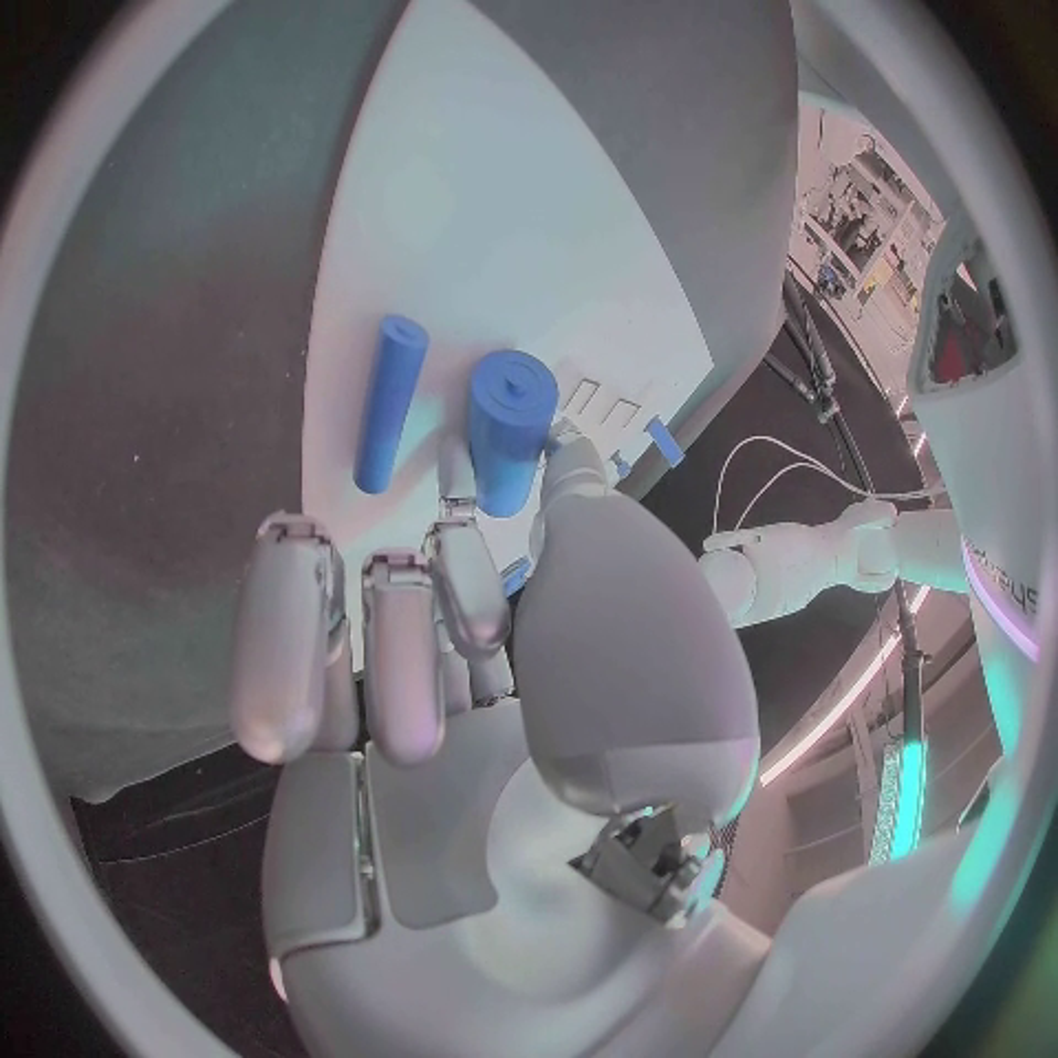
Relative to the camera, the slimmer blue rod located at column 389, row 397 sits at a depth of 7.6 centimetres.
Lengthwise, the slimmer blue rod located at column 389, row 397 comes in at around 4.9 centimetres.
